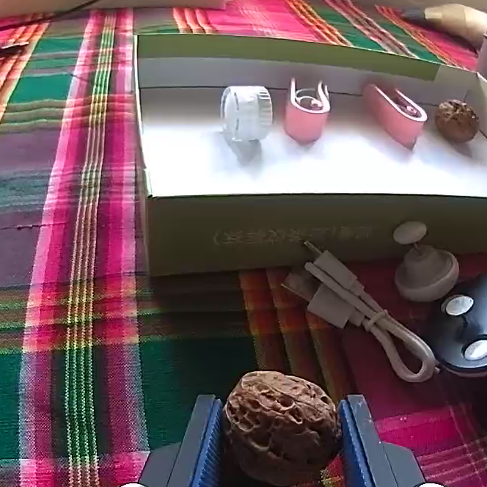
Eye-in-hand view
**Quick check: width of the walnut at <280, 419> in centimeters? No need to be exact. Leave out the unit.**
3

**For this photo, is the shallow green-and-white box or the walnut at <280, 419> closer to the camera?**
walnut

